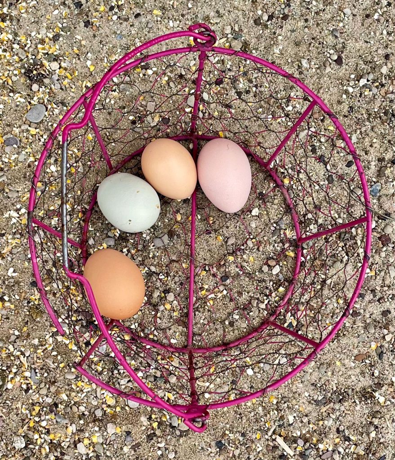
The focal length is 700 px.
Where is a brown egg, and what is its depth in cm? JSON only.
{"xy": [115, 284], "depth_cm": 50.5}
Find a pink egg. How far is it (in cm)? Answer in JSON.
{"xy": [224, 174], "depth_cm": 52.5}
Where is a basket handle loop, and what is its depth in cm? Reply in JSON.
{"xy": [204, 33], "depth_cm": 45.9}
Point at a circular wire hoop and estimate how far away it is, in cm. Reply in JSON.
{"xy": [196, 247], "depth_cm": 57.9}
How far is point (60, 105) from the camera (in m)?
0.583
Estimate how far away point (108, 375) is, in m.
0.571
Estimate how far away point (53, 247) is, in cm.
57.2
